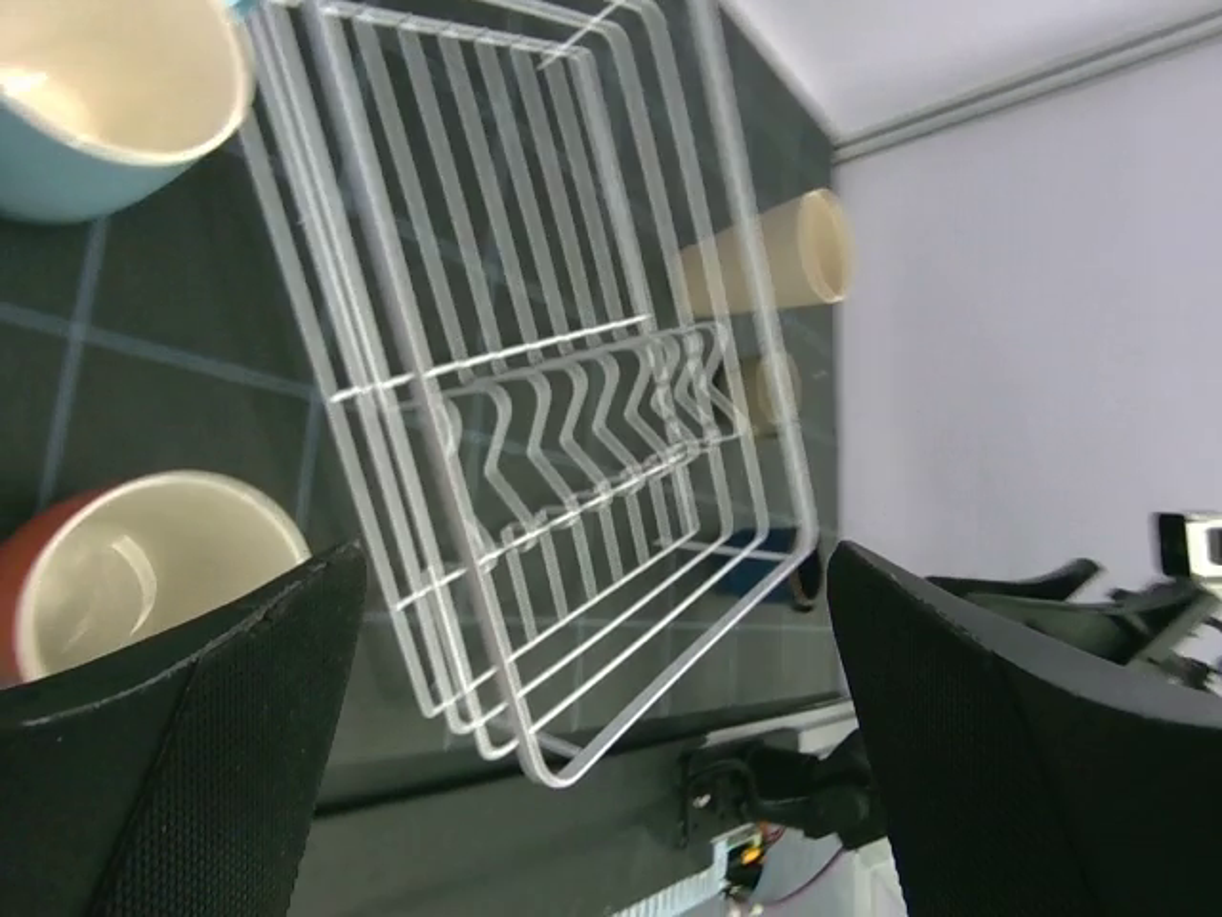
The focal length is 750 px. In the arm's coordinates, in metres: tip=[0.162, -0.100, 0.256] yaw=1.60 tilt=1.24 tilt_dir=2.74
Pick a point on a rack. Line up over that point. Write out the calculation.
Rack: at (554, 472)
Where the gripper would land: (165, 565)
Offset right in the image ≈ 0.251 m
Offset up in the image ≈ 0.065 m
Image right, in the arm's axes = (cos(yaw), sin(yaw)) = (cos(1.60), sin(1.60)) = (-0.029, 1.000)
Image up, in the arm's axes = (-sin(yaw), cos(yaw)) = (-1.000, -0.029)
Move = offset right × image right + offset up × image up = 0.251 × (-0.029, 1.000) + 0.065 × (-1.000, -0.029) = (-0.072, 0.249) m
Target = tip + move = (0.162, -0.100) + (-0.072, 0.249) = (0.090, 0.149) m
Length of the move = √((-0.072)² + 0.249²) = 0.259 m
Lined up before moving (within 0.02 m)? 0.259 ≥ 0.02, so no
